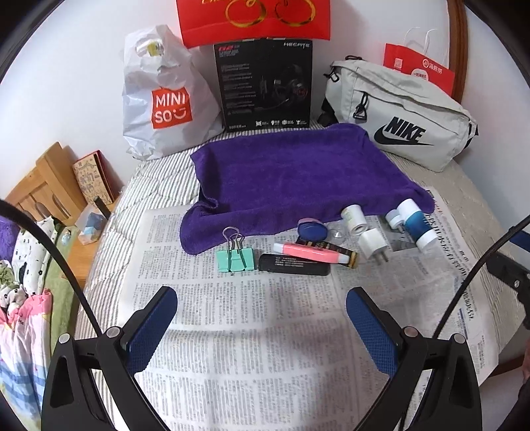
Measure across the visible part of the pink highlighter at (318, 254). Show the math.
Actual size ≈ 8.9 cm
Edge pixels: (273, 246), (349, 260)
Size in pixels = √((349 − 273)² + (260 − 246)²) = 77 px
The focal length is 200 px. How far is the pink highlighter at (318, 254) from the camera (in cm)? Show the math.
Distance = focal length × actual size ÷ size in pixels = 200 × 8.9 ÷ 77 = 23.1 cm
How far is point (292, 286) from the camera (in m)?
0.218
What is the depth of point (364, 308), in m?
0.086
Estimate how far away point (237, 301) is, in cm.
20.8
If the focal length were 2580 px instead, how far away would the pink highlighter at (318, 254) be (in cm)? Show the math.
Distance = focal length × actual size ÷ size in pixels = 2580 × 8.9 ÷ 77 = 298.2 cm
